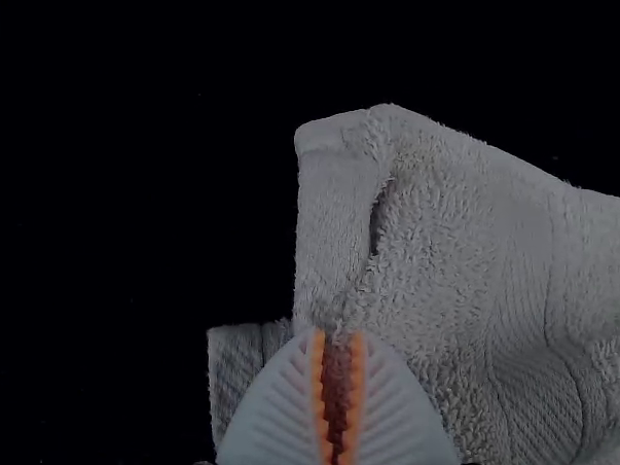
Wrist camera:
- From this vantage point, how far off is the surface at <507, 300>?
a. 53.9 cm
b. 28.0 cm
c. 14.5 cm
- c
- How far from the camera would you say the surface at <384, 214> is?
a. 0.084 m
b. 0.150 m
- b
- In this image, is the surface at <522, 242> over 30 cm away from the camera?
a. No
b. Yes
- a
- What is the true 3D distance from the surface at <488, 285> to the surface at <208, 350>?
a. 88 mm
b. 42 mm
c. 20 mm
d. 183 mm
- a
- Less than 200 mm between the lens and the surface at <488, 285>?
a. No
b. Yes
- b
